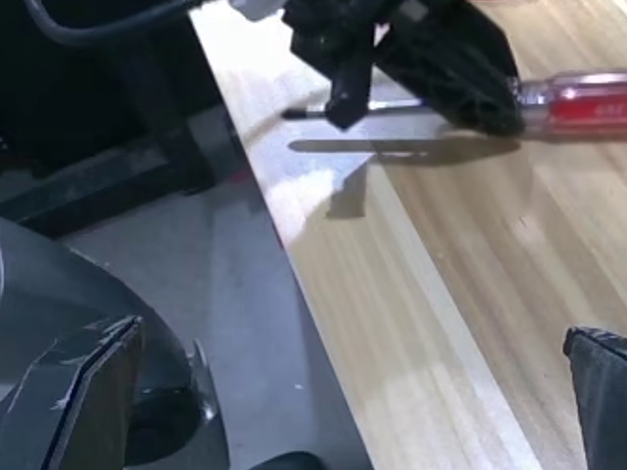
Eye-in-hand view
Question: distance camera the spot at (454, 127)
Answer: 352 millimetres

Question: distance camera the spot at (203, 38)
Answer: 410 millimetres

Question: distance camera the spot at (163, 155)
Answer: 1104 millimetres

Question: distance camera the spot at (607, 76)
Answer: 332 millimetres

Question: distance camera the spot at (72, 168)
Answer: 1243 millimetres

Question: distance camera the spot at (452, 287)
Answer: 305 millimetres

